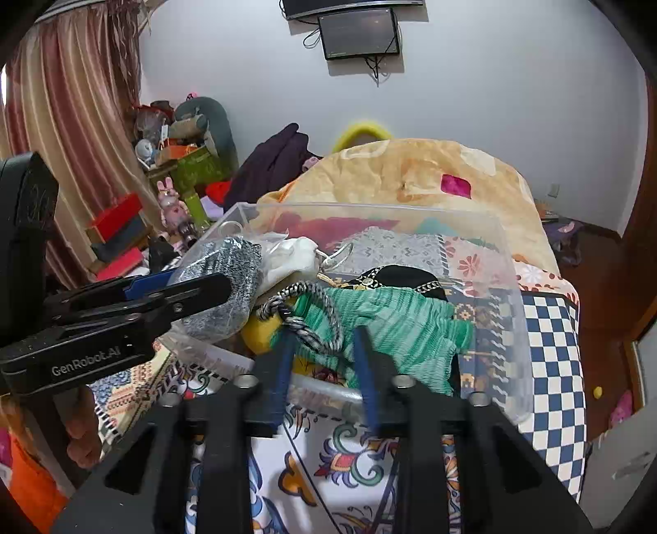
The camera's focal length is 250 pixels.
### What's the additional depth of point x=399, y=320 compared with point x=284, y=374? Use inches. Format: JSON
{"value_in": 1.4}

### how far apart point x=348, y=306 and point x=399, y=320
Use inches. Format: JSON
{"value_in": 1.2}

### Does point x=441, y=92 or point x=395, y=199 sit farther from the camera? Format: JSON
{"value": "point x=441, y=92"}

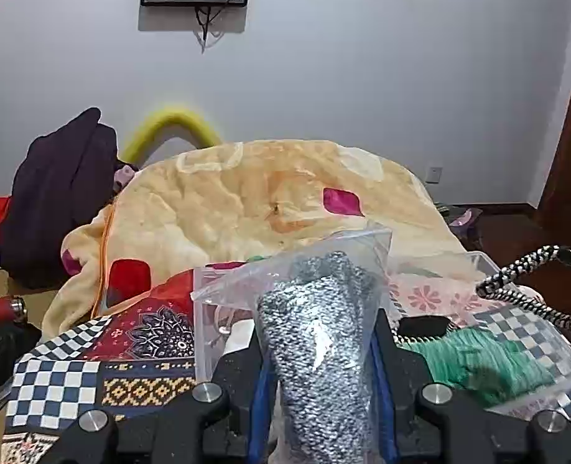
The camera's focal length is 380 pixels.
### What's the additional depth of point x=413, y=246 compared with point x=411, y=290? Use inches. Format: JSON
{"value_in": 10.3}

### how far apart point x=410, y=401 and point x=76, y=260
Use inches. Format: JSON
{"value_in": 25.3}

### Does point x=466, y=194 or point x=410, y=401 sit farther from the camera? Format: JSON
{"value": "point x=466, y=194"}

